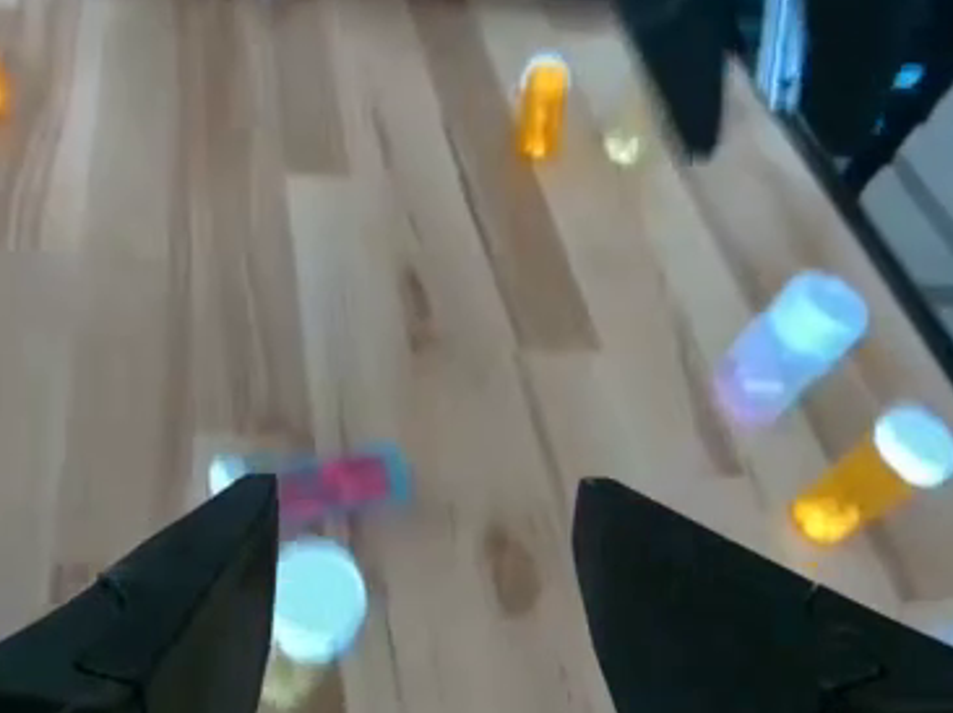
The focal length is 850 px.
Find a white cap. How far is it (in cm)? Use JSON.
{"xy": [321, 584], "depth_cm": 21.5}
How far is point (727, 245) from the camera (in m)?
0.440
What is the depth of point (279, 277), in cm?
36.1
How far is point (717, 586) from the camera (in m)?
0.075
